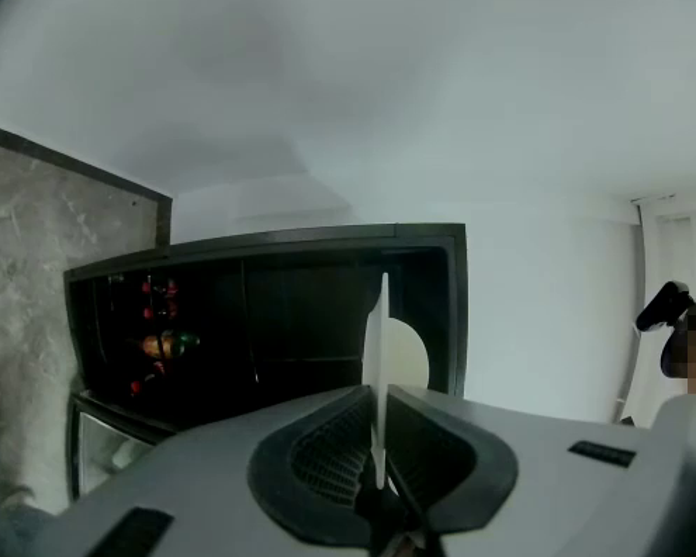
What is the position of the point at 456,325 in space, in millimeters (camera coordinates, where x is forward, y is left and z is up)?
(283, -159, -71)

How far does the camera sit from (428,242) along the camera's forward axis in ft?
0.954

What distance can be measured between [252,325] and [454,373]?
0.539m

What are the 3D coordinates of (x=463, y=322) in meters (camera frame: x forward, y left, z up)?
(0.283, -0.171, -0.067)

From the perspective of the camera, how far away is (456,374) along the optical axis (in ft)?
0.924

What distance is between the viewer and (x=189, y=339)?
52.9 centimetres

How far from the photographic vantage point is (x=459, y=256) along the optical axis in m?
0.286

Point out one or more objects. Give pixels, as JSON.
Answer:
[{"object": "plate", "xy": [381, 346]}]

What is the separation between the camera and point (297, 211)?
0.687 m

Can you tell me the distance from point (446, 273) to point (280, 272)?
0.447 meters

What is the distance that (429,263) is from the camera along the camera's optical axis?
35.3cm

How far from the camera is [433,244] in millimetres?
290

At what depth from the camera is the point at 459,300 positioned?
28.4 cm
